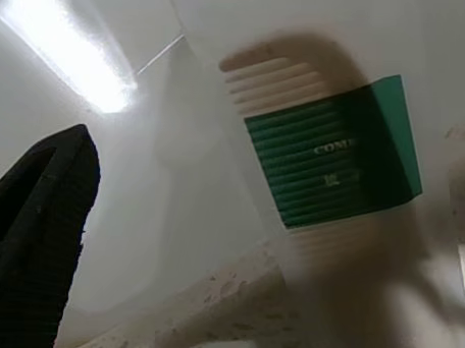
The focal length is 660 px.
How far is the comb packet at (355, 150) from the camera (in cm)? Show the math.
True span ≈ 3.9 cm
Edge pixels: (239, 170), (440, 136)
Span in pixels = √((440 - 239)² + (170 - 136)²) = 204 px
Distance = focal length × true span / span in pixels = 660 × 3.9 / 204 = 12.6 cm
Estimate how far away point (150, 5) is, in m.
0.239
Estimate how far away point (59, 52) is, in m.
0.242
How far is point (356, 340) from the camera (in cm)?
15.9
